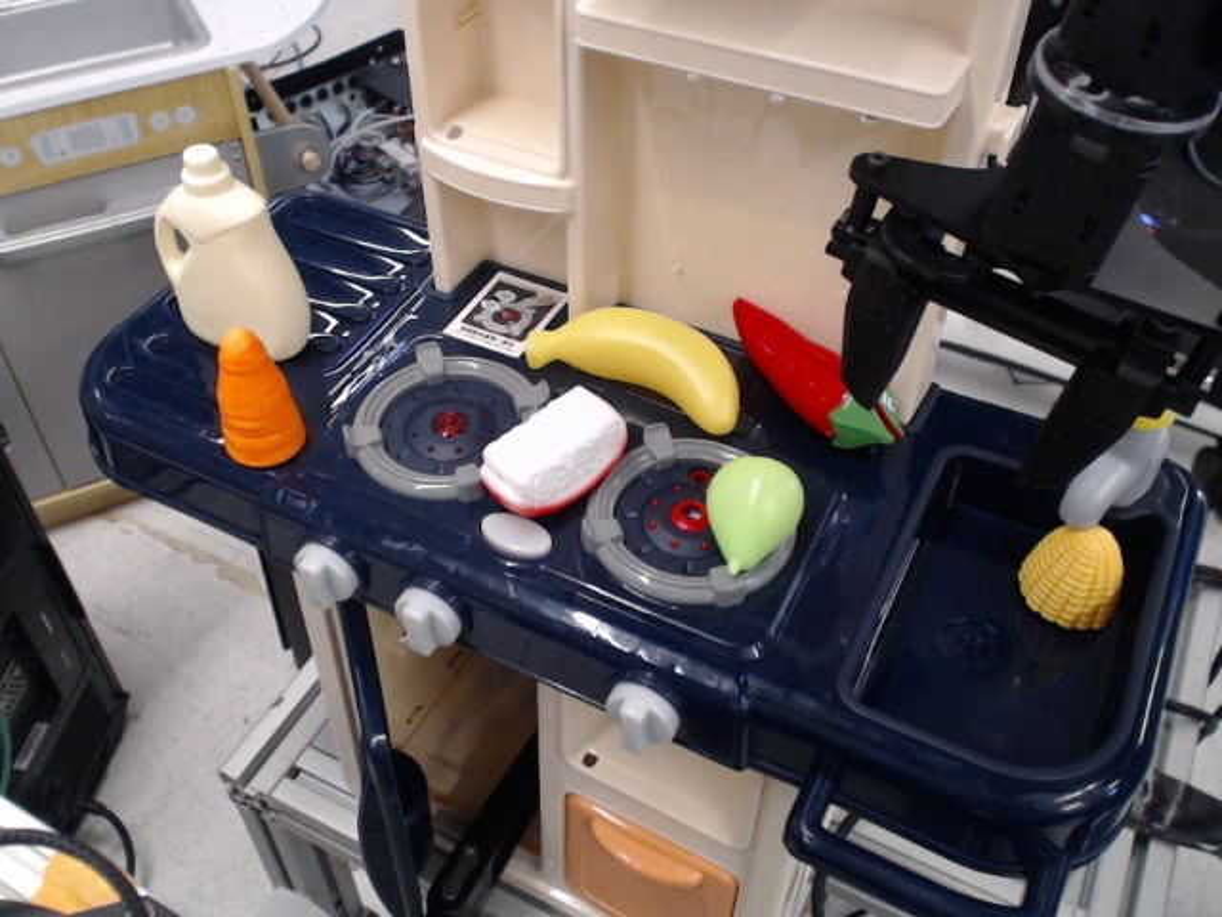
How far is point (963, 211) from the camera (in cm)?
28.6
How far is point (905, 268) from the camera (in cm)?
29.8
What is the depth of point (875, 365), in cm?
32.1
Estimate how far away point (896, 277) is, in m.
0.30
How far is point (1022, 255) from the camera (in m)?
0.28
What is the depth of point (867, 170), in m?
0.29
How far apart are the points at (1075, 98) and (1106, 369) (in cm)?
7.1
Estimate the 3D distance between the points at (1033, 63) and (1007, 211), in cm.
3.5
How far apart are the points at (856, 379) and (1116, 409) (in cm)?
7.0
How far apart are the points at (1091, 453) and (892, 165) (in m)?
0.09
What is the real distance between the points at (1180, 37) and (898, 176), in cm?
8.1
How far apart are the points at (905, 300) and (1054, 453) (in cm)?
5.6
